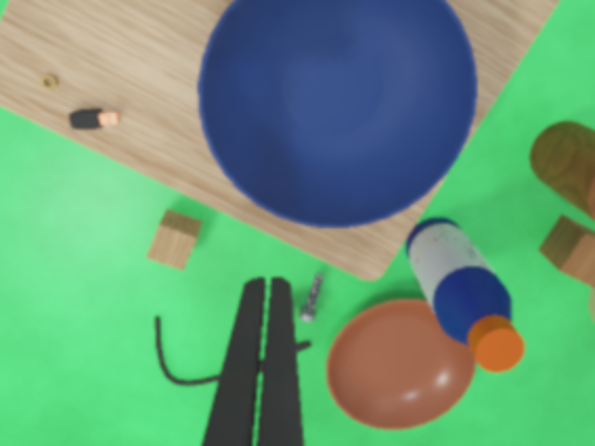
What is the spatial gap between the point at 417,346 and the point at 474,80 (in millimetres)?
246

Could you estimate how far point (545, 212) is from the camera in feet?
1.444

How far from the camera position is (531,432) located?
536 millimetres

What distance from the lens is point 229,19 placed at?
32.3cm

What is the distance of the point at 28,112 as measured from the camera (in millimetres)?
387

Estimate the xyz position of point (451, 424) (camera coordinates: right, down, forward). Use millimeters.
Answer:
(143, 177, 528)

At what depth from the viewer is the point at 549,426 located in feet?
1.753

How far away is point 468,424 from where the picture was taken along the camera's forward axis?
1.734 ft

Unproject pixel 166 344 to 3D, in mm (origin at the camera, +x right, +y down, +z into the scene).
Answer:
(-108, 95, 478)

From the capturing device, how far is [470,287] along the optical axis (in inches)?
13.75

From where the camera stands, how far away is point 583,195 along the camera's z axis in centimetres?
34.8
